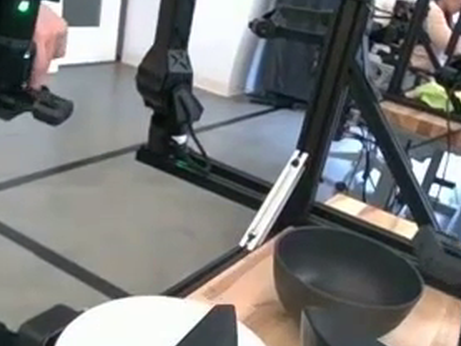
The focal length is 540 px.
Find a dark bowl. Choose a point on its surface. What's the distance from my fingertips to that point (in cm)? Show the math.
Where the fingertips would meet: at (282, 325), depth: about 10.9 cm
Dark bowl: at (342, 273), depth: about 59.6 cm
Forward = object depth - fingertip depth = 59.6 - 10.9 = 48.7 cm
Right of the fingertips: about 11.2 cm
Down from the fingertips: about 2.6 cm
Total distance = sqrt(forward^2 + right^2 + down^2) = sqrt(48.7^2 + 11.2^2 + 2.6^2) = 50.0 cm
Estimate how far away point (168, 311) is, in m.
0.414
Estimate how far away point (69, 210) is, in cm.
246.3
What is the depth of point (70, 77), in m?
4.451
